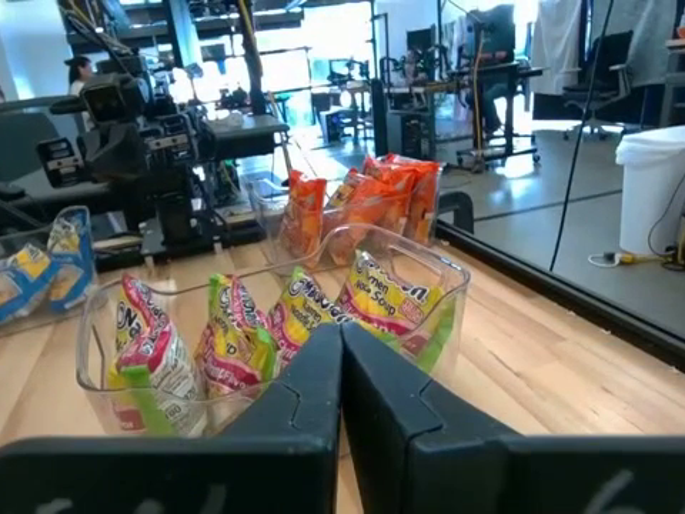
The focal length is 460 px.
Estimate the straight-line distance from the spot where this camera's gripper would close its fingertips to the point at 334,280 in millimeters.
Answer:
479

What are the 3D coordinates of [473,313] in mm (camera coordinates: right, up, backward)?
(132, -58, -487)

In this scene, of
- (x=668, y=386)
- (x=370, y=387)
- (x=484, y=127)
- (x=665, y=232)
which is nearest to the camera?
(x=370, y=387)

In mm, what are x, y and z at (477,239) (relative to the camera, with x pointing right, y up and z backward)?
(178, 24, -637)

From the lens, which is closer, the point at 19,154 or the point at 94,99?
the point at 94,99

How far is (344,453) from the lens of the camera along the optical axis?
312 mm

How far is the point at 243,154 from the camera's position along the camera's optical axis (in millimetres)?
1062

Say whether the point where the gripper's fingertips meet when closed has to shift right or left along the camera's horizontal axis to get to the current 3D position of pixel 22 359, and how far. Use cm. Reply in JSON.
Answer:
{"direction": "left", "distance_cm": 34.3}

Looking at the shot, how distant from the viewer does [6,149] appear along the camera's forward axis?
199.4 centimetres

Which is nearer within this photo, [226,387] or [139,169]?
[226,387]

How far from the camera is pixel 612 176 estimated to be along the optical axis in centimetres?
410.1

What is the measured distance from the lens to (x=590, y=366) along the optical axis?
1.293 feet

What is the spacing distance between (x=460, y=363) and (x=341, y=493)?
0.547 feet

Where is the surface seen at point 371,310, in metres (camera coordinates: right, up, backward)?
(0.021, -0.041, -0.356)

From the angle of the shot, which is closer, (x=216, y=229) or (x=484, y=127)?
(x=216, y=229)

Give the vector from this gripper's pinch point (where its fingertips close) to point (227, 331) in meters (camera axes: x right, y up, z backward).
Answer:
(-0.077, -0.031, -0.192)

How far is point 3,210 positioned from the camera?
0.625m

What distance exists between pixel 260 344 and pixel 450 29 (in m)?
4.735

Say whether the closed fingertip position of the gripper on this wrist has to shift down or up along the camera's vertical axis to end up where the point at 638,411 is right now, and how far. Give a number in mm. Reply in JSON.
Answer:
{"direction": "down", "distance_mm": 90}

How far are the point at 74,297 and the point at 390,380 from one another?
598 millimetres

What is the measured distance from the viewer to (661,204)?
2463mm

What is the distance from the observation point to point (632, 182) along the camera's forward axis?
8.246 ft

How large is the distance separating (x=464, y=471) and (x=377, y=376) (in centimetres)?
3.2

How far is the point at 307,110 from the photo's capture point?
5.028 meters

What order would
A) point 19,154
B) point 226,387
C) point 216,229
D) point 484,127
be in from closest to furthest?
point 226,387 < point 216,229 < point 19,154 < point 484,127

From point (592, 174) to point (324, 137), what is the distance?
2587mm

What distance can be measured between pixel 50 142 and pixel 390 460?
0.620m
